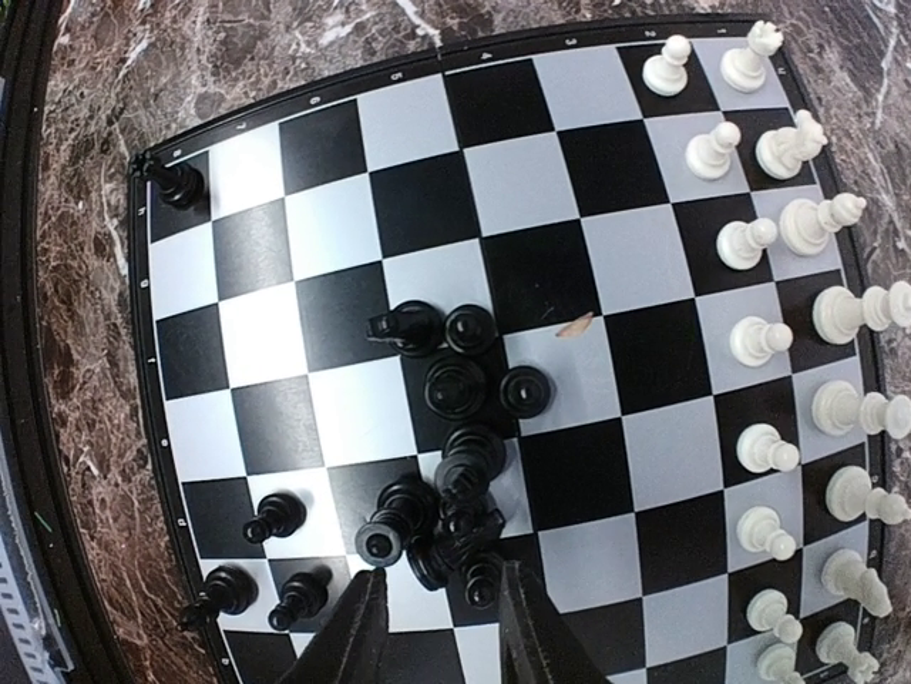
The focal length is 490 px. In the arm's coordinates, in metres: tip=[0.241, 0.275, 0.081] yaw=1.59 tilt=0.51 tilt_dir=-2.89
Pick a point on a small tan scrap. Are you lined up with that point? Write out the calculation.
Small tan scrap: pixel (572, 325)
Spot straight below the gripper: (459, 539)
Offset right in the picture ≈ 0.033 m
Offset up in the picture ≈ 0.059 m
Picture right, in the arm's axes = (cos(yaw), sin(yaw)) = (cos(1.59), sin(1.59)) = (-0.019, 1.000)
Picture up, in the arm's axes = (-sin(yaw), cos(yaw)) = (-1.000, -0.019)
Move = offset right × picture right + offset up × picture up = 0.033 × (-0.019, 1.000) + 0.059 × (-1.000, -0.019) = (-0.060, 0.032) m
New position = tip + move = (0.241, 0.275) + (-0.060, 0.032) = (0.181, 0.307) m
Distance to move = √((-0.060)² + 0.032²) = 0.068 m
Lined up (within 0.02 m)? 0.068 ≥ 0.02, so no
